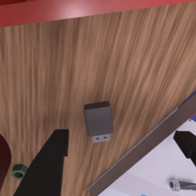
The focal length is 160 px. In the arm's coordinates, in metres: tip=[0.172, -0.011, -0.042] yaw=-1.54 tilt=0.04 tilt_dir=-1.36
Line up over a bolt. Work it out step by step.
Bolt: at (181, 185)
Where the gripper would land: (112, 109)
Offset right in the picture ≈ 0.062 m
Offset up in the picture ≈ -0.065 m
Picture right, in the arm's axes = (cos(yaw), sin(yaw)) = (cos(-1.54), sin(-1.54)) = (0.031, -1.000)
Picture up, in the arm's axes = (-sin(yaw), cos(yaw)) = (1.000, 0.031)
Move = offset right · picture right + offset up · picture up = 0.062 · (0.031, -1.000) + (-0.065) · (1.000, 0.031) = (-0.063, -0.064) m
Target = tip + move = (0.172, -0.011) + (-0.063, -0.064) = (0.109, -0.075) m
Distance to move = √((-0.063)² + (-0.064)²) = 0.090 m
Lined up before the move (within 0.02 m)? 0.090 ≥ 0.02, so no
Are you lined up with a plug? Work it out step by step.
Plug: at (98, 121)
Where the gripper would land: (112, 109)
Offset right in the picture ≈ -0.012 m
Offset up in the picture ≈ -0.005 m
Picture right, in the arm's axes = (cos(yaw), sin(yaw)) = (cos(-1.54), sin(-1.54)) = (0.031, -1.000)
Picture up, in the arm's axes = (-sin(yaw), cos(yaw)) = (1.000, 0.031)
Move = offset right · picture right + offset up · picture up = -0.012 · (0.031, -1.000) + (-0.005) · (1.000, 0.031) = (-0.005, 0.012) m
Target = tip + move = (0.172, -0.011) + (-0.005, 0.012) = (0.167, 0.001) m
Distance to move = √((-0.005)² + 0.012²) = 0.013 m
Lined up (within 0.02 m)? 0.013 < 0.02, so yes
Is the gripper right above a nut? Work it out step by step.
Nut: at (18, 169)
Where the gripper would land: (112, 109)
Offset right in the picture ≈ -0.080 m
Offset up in the picture ≈ -0.061 m
Picture right, in the arm's axes = (cos(yaw), sin(yaw)) = (cos(-1.54), sin(-1.54)) = (0.031, -1.000)
Picture up, in the arm's axes = (-sin(yaw), cos(yaw)) = (1.000, 0.031)
Move = offset right · picture right + offset up · picture up = -0.080 · (0.031, -1.000) + (-0.061) · (1.000, 0.031) = (-0.063, 0.078) m
Target = tip + move = (0.172, -0.011) + (-0.063, 0.078) = (0.109, 0.067) m
Distance to move = √((-0.063)² + 0.078²) = 0.100 m
Lined up (within 0.02 m)? 0.100 ≥ 0.02, so no
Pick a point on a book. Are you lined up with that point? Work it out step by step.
Book: at (164, 159)
Where the gripper would land: (112, 109)
Offset right in the picture ≈ 0.044 m
Offset up in the picture ≈ -0.039 m
Picture right, in the arm's axes = (cos(yaw), sin(yaw)) = (cos(-1.54), sin(-1.54)) = (0.031, -1.000)
Picture up, in the arm's axes = (-sin(yaw), cos(yaw)) = (1.000, 0.031)
Move = offset right · picture right + offset up · picture up = 0.044 · (0.031, -1.000) + (-0.039) · (1.000, 0.031) = (-0.038, -0.045) m
Target = tip + move = (0.172, -0.011) + (-0.038, -0.045) = (0.134, -0.056) m
Distance to move = √((-0.038)² + (-0.045)²) = 0.059 m
Lined up (within 0.02 m)? 0.059 ≥ 0.02, so no
